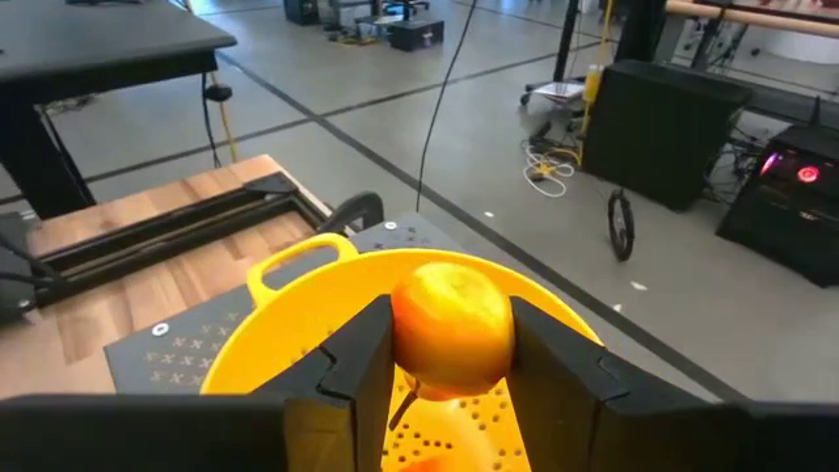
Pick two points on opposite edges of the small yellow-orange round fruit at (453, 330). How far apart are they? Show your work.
Real size ≈ 2.9 cm
Opposite edges: (450, 264), (456, 396)
Apparent size = √((456 - 450)² + (396 - 264)²) = 132 px
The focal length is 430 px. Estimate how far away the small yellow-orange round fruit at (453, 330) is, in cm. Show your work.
Distance = focal length × real size / apparent size = 430 × 2.9 / 132 = 9.4 cm
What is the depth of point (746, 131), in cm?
250.4
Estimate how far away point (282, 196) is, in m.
0.62
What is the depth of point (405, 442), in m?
0.20
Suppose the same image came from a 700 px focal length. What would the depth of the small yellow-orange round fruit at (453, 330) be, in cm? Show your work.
Distance = focal length × real size / apparent size = 700 × 2.9 / 132 = 15.4 cm
